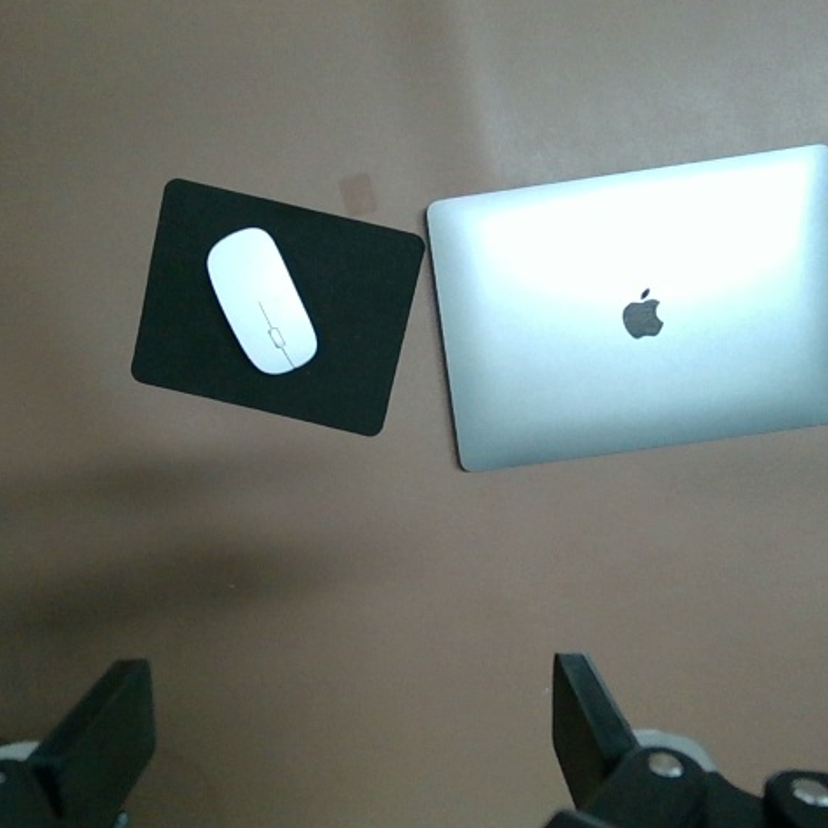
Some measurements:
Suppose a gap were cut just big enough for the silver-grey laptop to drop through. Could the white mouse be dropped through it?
yes

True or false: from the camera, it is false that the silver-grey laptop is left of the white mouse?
true

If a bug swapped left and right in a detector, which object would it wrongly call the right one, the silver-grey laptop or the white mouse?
the white mouse

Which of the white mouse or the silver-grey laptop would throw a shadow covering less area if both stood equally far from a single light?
the white mouse

